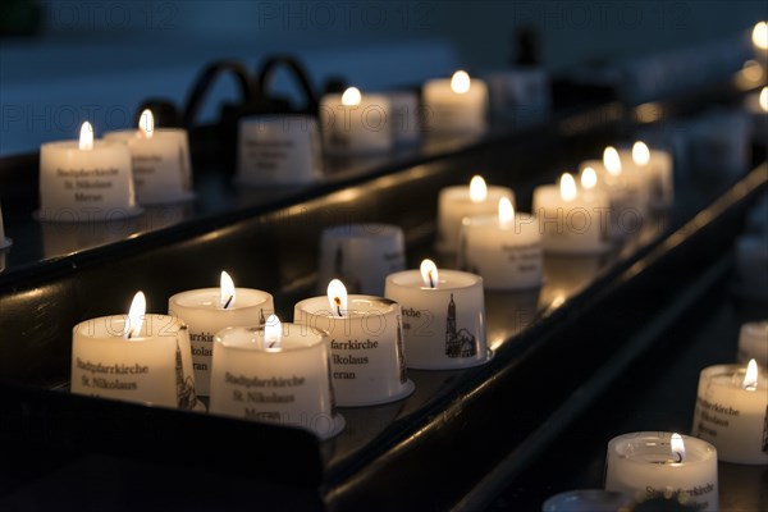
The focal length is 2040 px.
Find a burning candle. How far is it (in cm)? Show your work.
Position in the image: (274, 376)
Edges: (214, 348), (343, 419)
Span in pixels = √((343 − 214)² + (419 − 348)²) = 147 px
True span ≈ 6.7 cm
Distance = focal length × true span / span in pixels = 2040 × 6.7 / 147 = 93.0 cm
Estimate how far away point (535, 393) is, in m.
1.162
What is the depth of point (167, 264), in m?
1.116
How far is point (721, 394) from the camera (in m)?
1.139
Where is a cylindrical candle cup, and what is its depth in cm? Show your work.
Position in the image: (215, 321)
Edges: (192, 343), (259, 289)
Span in pixels = √((259 − 192)² + (343 − 289)²) = 86 px
True span ≈ 4.2 cm
Distance = focal length × true span / span in pixels = 2040 × 4.2 / 86 = 99.6 cm
